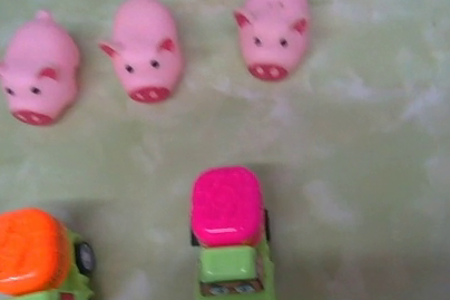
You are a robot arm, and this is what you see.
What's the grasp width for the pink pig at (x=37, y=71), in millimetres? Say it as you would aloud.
forty millimetres
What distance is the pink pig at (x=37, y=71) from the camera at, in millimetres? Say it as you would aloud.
one hundred eighty-four millimetres
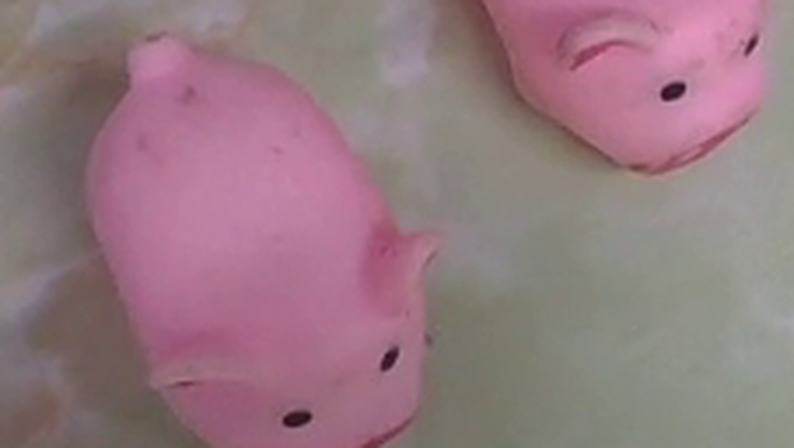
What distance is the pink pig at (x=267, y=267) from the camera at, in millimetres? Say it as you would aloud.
one hundred thirty-nine millimetres
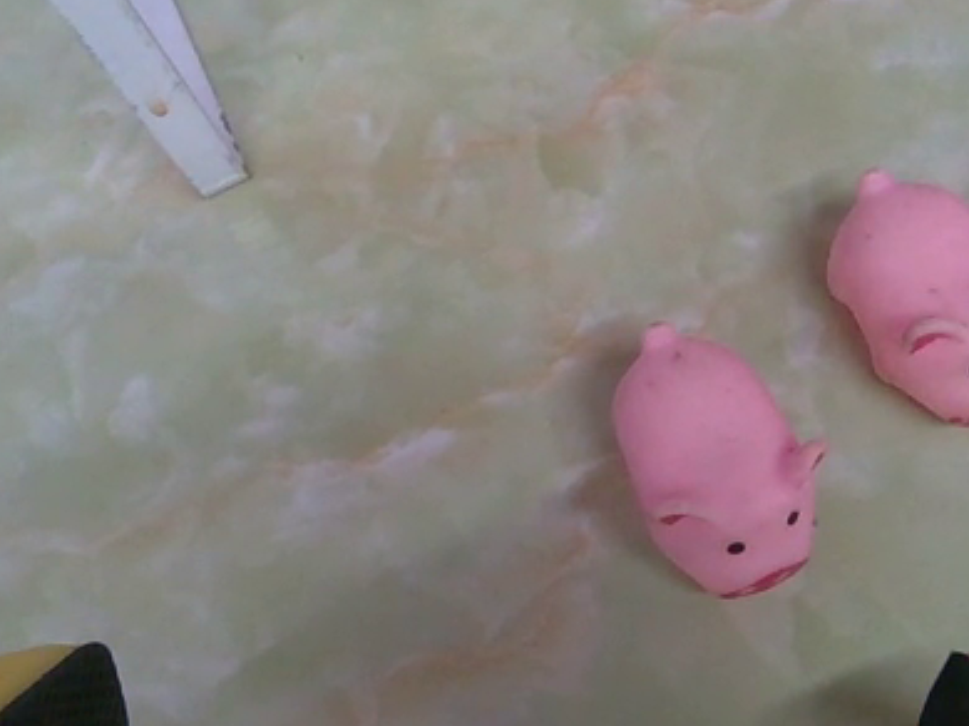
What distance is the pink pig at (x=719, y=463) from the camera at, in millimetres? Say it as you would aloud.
one hundred sixty-seven millimetres
